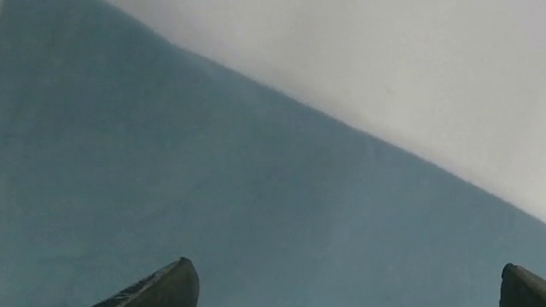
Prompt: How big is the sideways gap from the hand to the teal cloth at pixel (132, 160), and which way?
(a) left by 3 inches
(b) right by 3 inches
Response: a

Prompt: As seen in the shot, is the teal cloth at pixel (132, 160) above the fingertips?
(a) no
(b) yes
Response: b

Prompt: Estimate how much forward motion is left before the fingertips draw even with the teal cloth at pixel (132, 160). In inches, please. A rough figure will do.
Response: 3 inches

